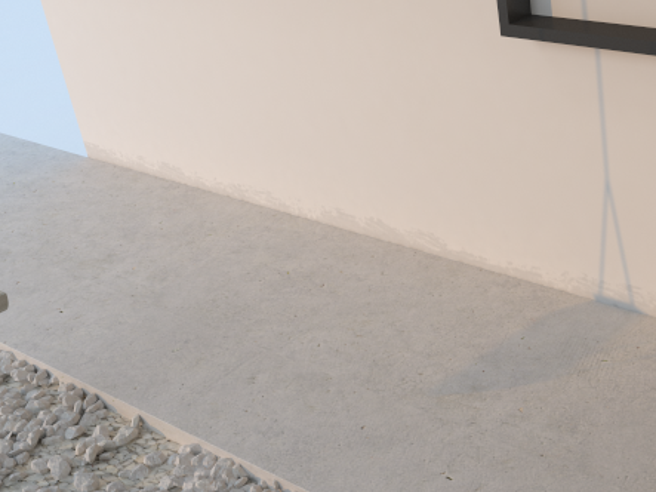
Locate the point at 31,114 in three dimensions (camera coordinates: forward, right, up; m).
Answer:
(8.74, -1.86, 0.80)

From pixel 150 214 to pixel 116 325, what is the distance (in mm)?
862

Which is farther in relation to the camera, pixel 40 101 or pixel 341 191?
pixel 40 101

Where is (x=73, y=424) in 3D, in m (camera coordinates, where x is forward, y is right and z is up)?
(3.60, -0.69, -0.49)

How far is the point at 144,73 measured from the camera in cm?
492

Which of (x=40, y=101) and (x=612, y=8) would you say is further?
(x=40, y=101)

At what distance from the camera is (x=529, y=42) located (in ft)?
11.3

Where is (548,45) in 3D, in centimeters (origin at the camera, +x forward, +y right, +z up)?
(340, 56, 50)

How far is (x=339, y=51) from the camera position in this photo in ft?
13.2

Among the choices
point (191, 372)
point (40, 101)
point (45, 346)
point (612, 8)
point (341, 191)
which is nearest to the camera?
point (612, 8)

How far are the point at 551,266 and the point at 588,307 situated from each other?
0.18 metres

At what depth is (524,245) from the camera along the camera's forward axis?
375 centimetres

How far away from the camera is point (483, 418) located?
10.4ft

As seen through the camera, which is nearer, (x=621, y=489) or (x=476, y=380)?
(x=621, y=489)

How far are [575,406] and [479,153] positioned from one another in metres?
0.91

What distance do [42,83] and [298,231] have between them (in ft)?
17.6

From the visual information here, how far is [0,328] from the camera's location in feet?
13.6

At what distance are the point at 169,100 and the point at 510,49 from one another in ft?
5.62

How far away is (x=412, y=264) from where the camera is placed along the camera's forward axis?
4.04 meters

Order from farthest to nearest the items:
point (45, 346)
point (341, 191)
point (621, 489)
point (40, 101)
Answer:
1. point (40, 101)
2. point (341, 191)
3. point (45, 346)
4. point (621, 489)

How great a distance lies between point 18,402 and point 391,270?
3.81 ft

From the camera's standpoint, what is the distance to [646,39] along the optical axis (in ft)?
9.96

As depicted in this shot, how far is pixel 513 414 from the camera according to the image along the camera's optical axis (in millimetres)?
3159
